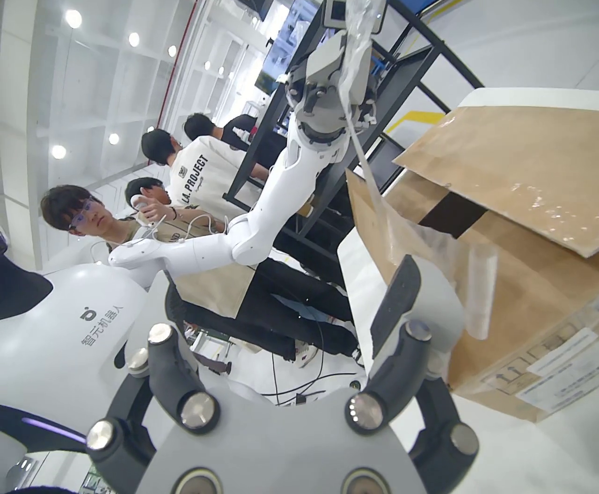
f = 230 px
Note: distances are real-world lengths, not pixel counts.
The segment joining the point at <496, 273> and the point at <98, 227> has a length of 114.9 cm.
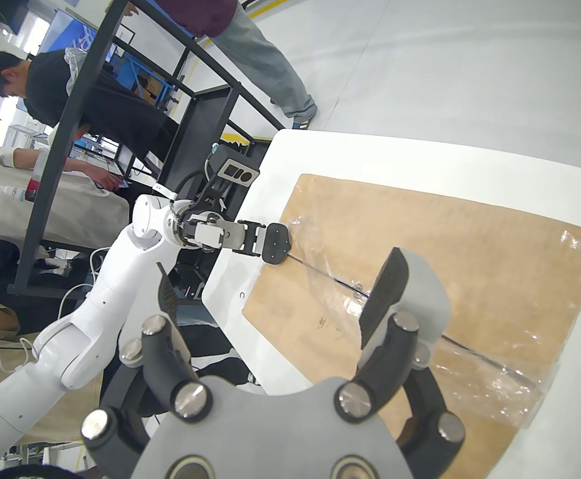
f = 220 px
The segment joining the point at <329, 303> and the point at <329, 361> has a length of 6.3 cm.
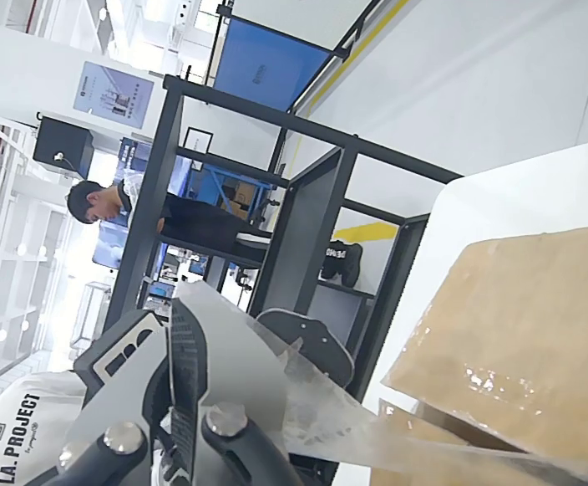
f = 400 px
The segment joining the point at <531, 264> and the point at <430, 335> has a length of 8.9 cm.
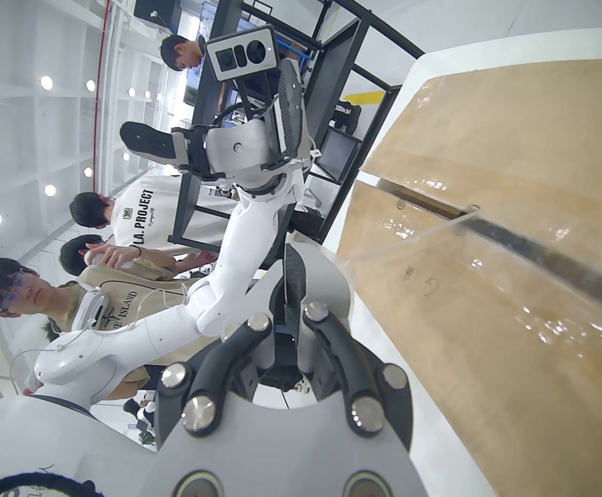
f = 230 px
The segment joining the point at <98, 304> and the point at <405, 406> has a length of 97.6 cm.
